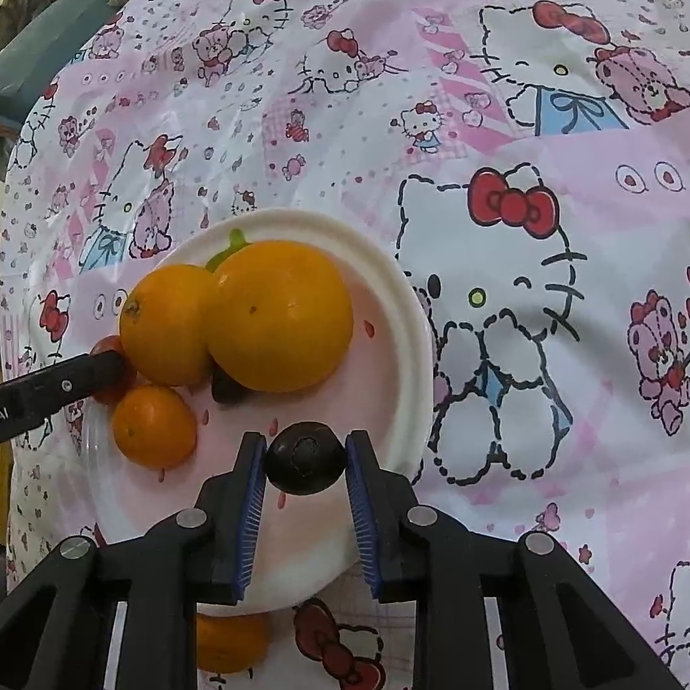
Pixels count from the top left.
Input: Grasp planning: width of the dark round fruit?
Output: The estimated width of the dark round fruit is 25 millimeters.
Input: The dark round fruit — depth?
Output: From the lens, the dark round fruit is about 112 millimeters away.
